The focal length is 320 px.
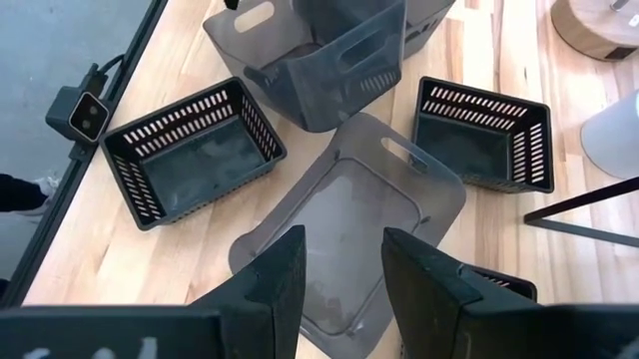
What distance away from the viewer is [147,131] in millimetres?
346

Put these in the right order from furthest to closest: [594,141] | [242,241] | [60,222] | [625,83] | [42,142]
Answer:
[42,142]
[625,83]
[594,141]
[60,222]
[242,241]

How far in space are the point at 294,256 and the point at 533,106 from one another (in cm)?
41.7

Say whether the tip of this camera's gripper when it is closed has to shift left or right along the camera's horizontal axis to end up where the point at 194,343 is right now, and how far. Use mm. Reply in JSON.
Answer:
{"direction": "left", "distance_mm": 24}

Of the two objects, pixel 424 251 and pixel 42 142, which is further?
pixel 42 142

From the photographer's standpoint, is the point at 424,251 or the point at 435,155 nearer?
the point at 424,251

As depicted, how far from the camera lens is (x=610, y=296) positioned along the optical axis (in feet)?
1.202

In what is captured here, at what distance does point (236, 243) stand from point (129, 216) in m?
0.157

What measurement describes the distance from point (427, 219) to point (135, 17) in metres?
1.736

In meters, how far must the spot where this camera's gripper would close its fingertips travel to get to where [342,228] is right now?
0.261

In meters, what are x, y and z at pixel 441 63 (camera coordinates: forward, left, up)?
(0.465, -0.180, 0.171)

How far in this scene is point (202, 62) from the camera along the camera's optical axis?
431 millimetres

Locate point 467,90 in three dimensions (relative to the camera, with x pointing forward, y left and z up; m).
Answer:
(0.382, -0.179, 0.109)

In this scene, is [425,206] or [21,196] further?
[21,196]

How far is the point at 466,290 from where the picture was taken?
64 millimetres

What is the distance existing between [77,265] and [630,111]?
2.057ft

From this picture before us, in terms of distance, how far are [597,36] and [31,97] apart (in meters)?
1.815

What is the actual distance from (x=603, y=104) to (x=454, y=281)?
1.857 ft

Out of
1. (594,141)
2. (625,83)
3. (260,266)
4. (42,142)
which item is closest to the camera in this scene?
(260,266)

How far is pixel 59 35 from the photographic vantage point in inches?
57.62

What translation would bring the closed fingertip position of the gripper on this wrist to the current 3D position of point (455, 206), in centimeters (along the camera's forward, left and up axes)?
(19.9, -12.2, -0.5)

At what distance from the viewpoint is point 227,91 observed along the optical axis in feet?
1.202

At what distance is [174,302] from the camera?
1.071ft

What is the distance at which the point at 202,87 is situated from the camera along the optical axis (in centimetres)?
41.7

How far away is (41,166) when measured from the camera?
1226 millimetres

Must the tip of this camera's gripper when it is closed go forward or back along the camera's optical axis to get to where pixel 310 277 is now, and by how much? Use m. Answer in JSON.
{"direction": "forward", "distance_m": 0.237}

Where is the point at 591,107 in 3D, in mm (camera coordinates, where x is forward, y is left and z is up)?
(459, -392, 107)
